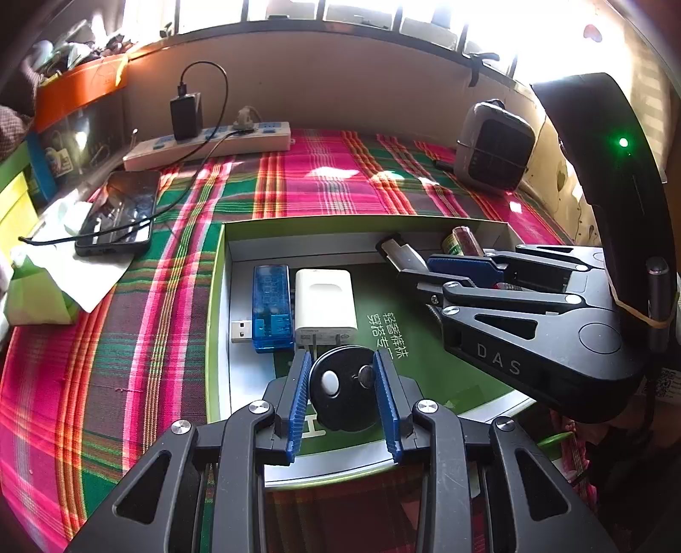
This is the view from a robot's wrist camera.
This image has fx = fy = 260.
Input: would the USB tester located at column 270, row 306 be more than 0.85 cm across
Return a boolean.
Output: true
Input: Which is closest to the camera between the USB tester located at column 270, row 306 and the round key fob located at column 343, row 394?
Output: The round key fob, I think.
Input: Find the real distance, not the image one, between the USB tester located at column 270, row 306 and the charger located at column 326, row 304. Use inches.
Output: Straight line: 1.2 in.
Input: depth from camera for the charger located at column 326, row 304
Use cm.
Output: Depth: 13.7 cm.
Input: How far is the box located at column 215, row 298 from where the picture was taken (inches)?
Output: I'd say 4.7 in.
